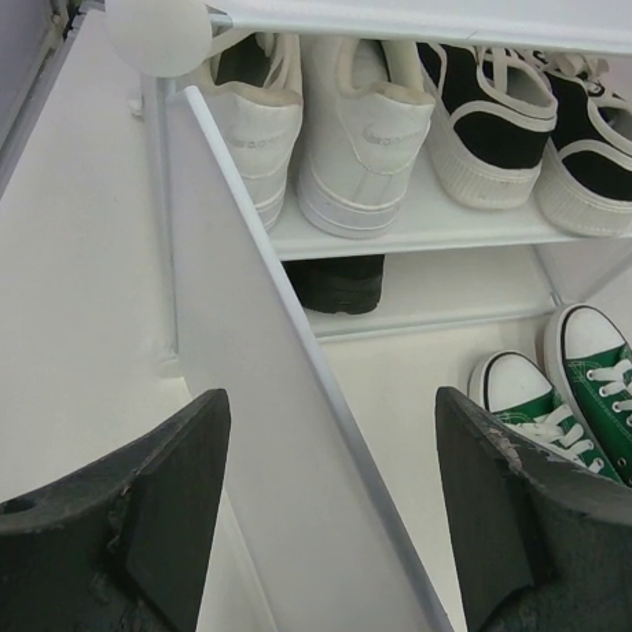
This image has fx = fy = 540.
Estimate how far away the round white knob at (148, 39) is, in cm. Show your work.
Real size: about 3.3 cm
Edge pixels: (110, 39), (212, 39)
Size in pixels = 212 - 110 = 102 px
Distance from the camera = focal length * real size / size in pixels = 540 * 3.3 / 102 = 17.5 cm
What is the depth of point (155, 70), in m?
0.183
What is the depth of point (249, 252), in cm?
16.0
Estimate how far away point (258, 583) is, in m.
0.393
